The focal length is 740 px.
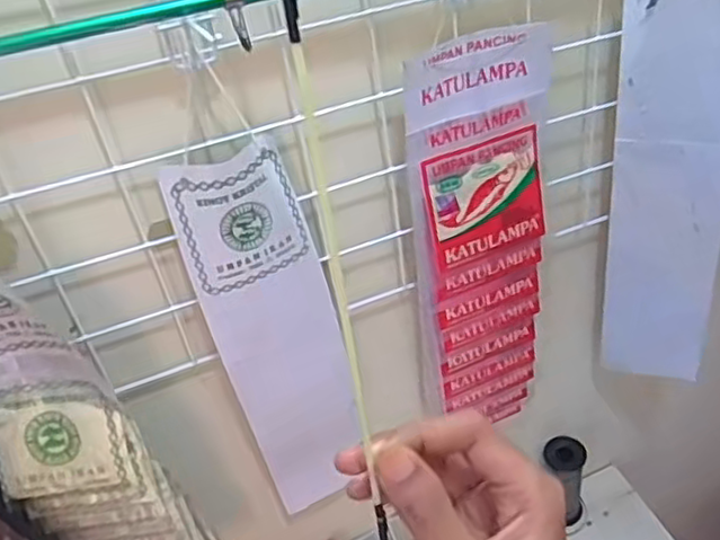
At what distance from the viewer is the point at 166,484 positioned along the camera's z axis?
575mm

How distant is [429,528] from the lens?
0.289 metres

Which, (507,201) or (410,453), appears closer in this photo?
(410,453)

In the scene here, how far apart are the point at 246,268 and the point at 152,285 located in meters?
0.069

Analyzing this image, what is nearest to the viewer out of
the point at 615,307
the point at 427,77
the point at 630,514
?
the point at 427,77

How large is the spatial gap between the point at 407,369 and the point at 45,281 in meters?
0.324

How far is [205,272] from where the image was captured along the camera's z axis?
51.9cm

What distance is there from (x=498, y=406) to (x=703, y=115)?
0.348 meters

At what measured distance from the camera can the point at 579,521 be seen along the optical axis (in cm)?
88.3

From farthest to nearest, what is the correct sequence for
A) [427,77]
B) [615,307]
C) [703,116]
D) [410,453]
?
[615,307] > [703,116] > [427,77] > [410,453]

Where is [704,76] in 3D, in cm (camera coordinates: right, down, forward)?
(26.6, -14.9, 53.7)

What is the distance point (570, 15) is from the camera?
1.797 feet

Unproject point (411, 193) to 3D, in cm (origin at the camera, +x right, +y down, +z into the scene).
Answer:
(4.2, -5.8, 55.1)

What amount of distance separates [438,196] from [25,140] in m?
0.273

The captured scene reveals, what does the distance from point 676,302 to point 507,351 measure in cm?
17.2

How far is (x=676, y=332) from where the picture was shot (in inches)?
27.71

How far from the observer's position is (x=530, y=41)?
510mm

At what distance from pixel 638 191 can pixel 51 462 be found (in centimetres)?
50.2

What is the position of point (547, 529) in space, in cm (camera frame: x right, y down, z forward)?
(7.8, 10.7, 29.7)

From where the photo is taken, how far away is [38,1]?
0.414 meters

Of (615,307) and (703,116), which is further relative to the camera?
(615,307)

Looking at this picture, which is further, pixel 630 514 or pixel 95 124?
pixel 630 514

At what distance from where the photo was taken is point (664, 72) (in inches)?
21.43
